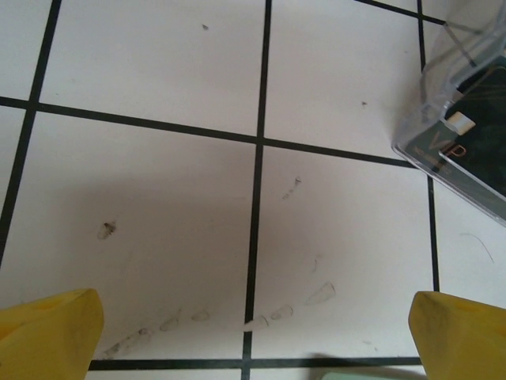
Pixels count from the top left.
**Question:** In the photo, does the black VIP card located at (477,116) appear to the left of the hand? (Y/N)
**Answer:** N

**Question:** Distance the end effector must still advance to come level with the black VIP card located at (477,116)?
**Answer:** 0.080 m

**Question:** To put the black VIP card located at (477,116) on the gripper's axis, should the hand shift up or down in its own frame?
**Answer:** up

